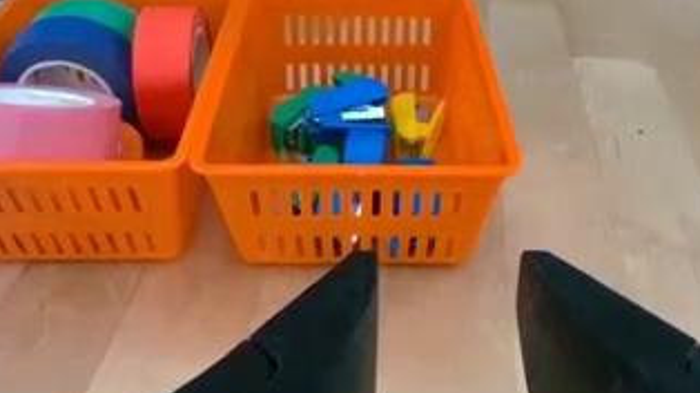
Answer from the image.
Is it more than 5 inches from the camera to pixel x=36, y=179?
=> yes
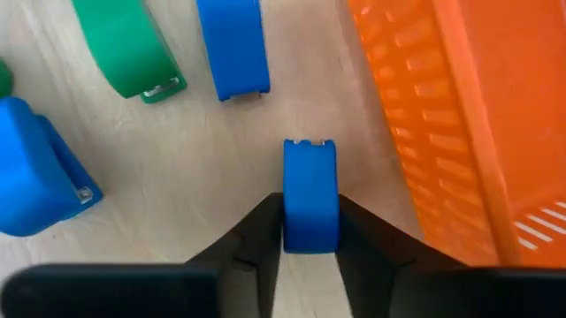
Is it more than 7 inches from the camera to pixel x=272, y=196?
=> no
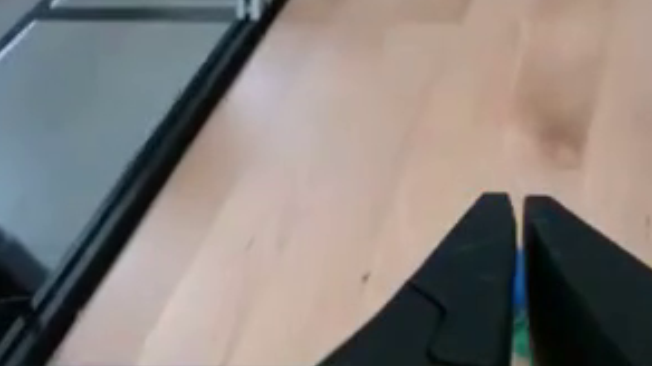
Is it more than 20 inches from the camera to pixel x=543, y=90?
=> no
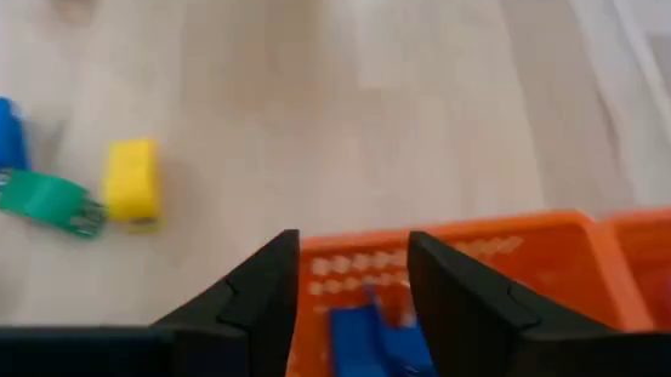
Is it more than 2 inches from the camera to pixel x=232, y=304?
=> yes
